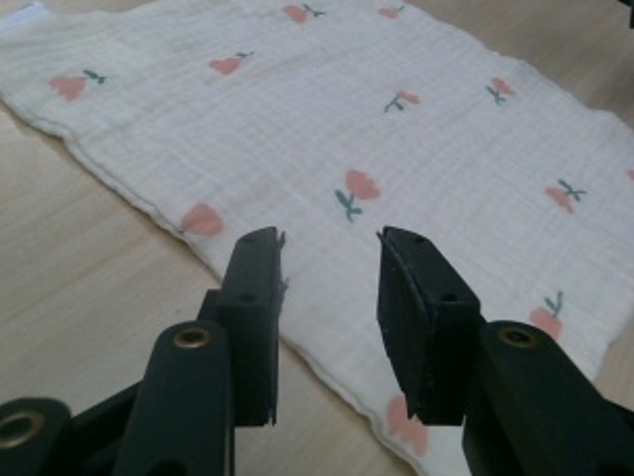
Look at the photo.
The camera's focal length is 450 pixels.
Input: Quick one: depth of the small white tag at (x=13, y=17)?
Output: 21.2 centimeters
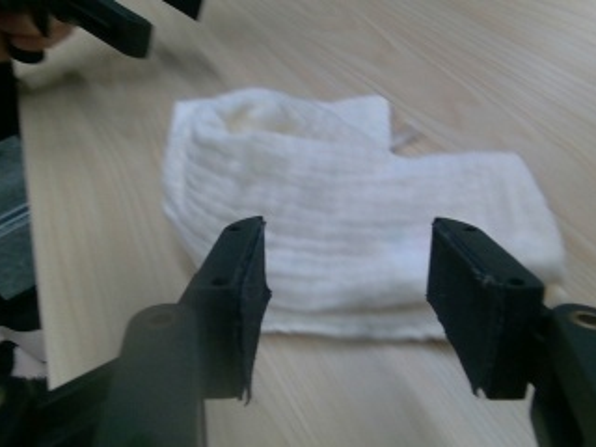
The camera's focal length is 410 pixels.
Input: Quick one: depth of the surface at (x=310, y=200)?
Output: 19.5 centimeters
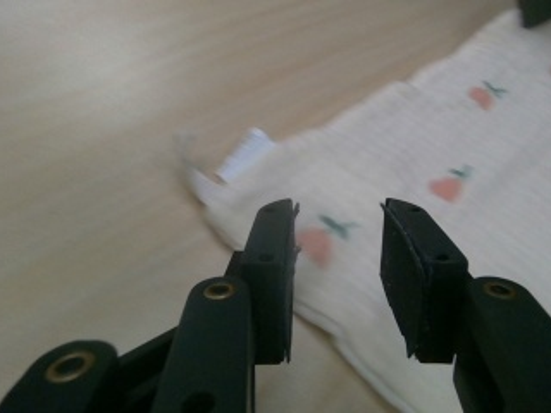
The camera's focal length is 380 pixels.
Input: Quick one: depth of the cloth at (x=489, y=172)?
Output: 18.7 centimeters
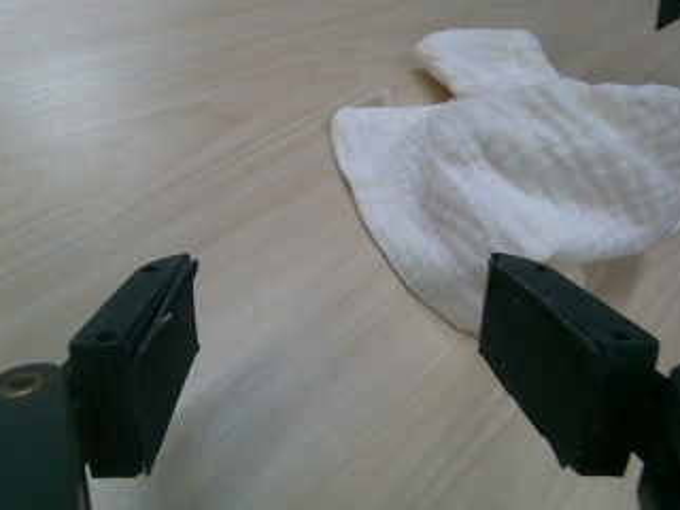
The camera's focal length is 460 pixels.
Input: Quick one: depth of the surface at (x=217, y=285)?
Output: 15.3 centimeters
